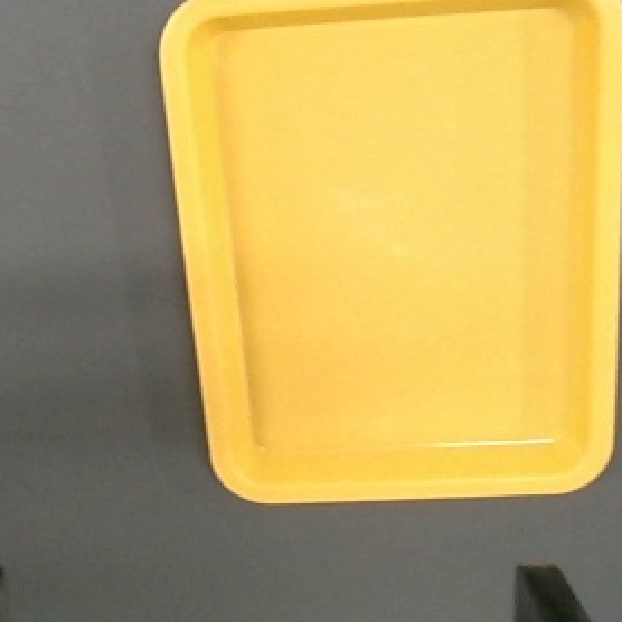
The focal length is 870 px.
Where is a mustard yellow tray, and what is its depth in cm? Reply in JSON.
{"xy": [397, 148], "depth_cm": 53.6}
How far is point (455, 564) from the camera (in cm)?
63.2
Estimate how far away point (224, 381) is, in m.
0.577
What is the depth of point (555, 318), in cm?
56.4
